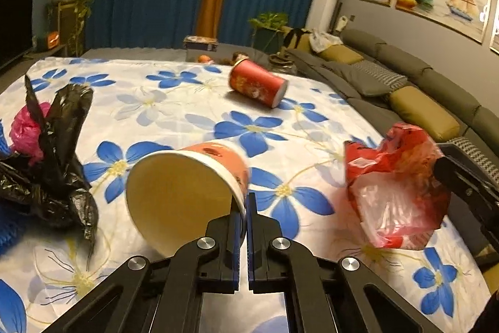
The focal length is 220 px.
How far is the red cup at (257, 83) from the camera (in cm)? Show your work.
Physical size ≈ 5.3 cm
Edges: (250, 97), (265, 69)
Size in the image = √((265 − 250)² + (97 − 69)²) = 32 px
Depth = focal length × physical size / size in the image = 220 × 5.3 / 32 = 36.4 cm
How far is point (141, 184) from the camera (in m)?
0.12
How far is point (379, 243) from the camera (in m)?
0.11
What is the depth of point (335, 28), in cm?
289.8
